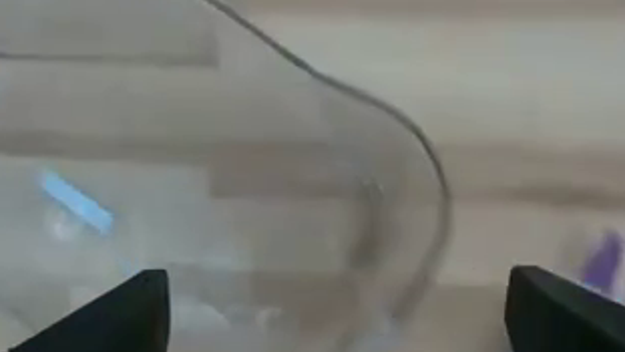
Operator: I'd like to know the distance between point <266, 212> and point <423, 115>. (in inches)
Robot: 3.2
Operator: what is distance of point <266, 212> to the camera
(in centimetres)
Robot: 29.4
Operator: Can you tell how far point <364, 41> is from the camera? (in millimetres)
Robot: 292
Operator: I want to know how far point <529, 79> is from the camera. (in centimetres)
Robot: 28.8
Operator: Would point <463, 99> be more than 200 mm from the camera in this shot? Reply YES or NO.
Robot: YES
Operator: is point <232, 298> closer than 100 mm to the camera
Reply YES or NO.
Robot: NO
